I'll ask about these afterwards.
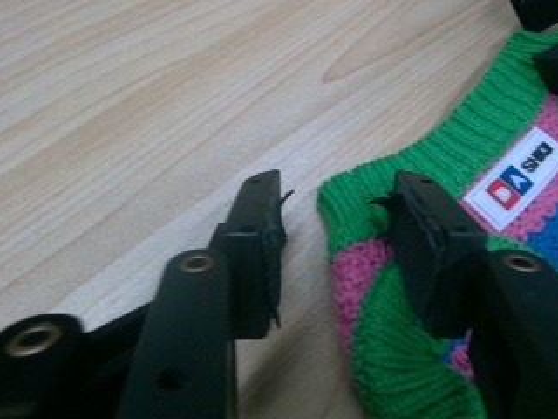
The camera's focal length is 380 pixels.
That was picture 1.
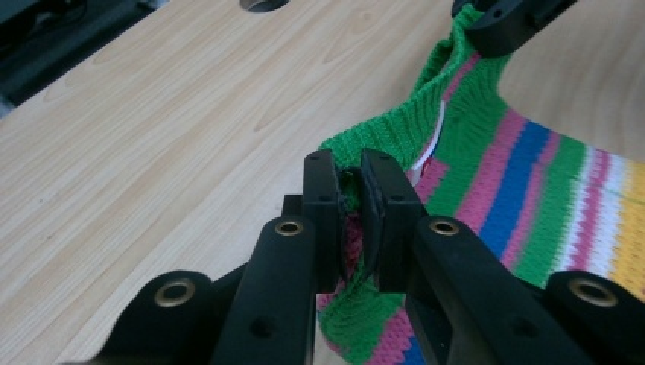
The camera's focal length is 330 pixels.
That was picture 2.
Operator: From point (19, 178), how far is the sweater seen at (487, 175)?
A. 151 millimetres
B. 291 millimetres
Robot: B
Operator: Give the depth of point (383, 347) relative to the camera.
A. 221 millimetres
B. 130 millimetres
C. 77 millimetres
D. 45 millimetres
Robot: B
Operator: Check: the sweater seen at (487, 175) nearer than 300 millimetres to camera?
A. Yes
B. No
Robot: A
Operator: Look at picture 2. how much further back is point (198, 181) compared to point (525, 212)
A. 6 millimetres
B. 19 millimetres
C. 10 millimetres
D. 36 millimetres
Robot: D
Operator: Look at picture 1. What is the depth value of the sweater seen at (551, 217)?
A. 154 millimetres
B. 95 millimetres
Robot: B
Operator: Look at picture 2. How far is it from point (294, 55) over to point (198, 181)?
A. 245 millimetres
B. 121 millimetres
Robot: B
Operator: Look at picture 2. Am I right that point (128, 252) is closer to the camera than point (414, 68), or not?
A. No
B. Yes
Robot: B
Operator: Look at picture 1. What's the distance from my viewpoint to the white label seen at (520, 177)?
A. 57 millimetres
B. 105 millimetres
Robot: B
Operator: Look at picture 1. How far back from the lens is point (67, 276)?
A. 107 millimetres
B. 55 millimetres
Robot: A
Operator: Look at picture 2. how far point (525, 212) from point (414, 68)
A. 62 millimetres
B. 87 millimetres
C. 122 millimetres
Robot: C
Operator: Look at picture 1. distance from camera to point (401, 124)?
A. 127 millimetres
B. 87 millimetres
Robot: A
